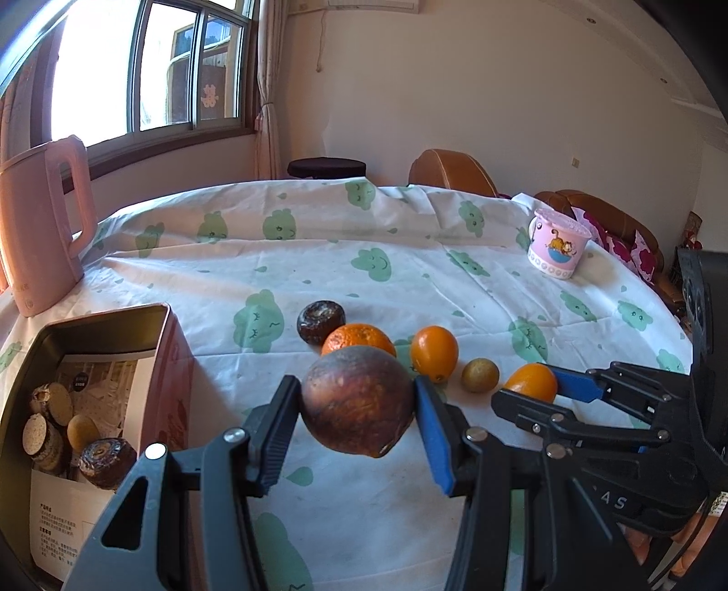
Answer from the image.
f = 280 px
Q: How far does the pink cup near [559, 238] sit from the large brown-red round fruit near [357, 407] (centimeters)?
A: 38.9 centimeters.
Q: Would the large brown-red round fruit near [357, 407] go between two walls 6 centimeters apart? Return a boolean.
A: True
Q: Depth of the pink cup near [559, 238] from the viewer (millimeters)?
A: 312 millimeters.
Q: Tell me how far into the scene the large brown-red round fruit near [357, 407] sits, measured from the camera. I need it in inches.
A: 3.8 inches.
